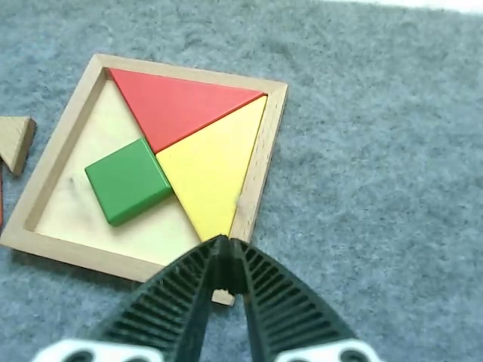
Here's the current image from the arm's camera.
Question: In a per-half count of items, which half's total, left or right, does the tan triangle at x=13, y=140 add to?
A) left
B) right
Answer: A)

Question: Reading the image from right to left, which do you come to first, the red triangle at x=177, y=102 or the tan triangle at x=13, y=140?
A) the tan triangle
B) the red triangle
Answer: B)

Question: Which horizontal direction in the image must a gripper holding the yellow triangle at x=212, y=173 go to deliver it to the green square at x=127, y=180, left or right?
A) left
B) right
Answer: A)

